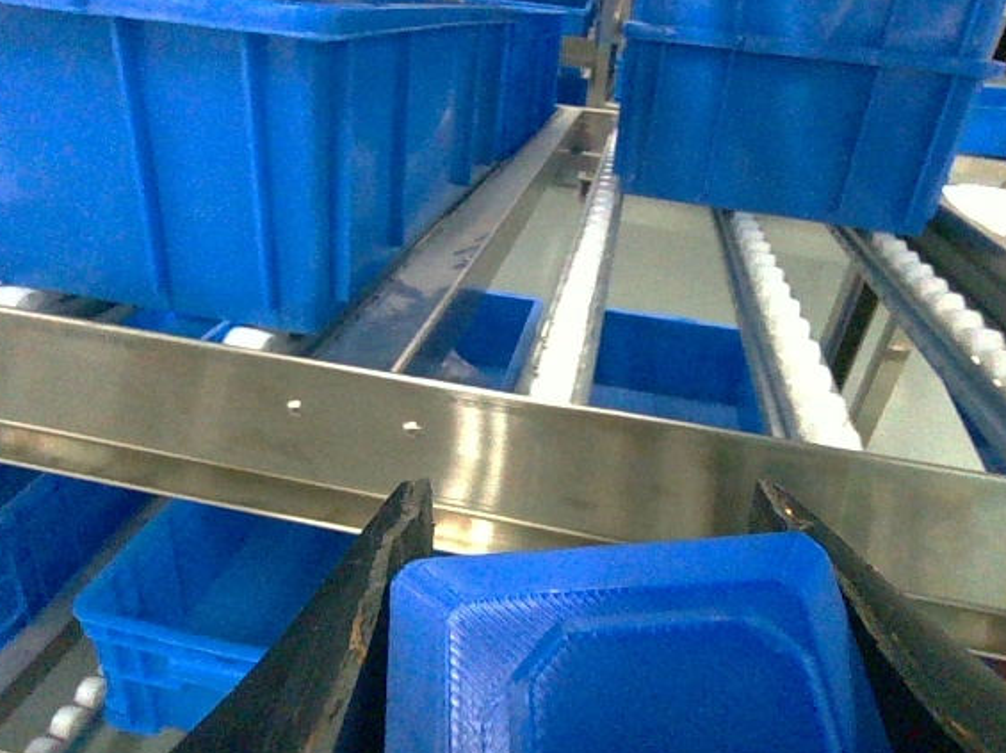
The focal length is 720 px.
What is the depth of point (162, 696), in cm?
65.3
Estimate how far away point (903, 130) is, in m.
0.69
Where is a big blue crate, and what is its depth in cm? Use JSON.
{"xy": [171, 634], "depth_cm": 66.4}
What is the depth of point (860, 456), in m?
0.30
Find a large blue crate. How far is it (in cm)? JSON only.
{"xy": [251, 141], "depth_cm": 35.0}
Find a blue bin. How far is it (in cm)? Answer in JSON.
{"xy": [705, 652], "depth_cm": 6.3}
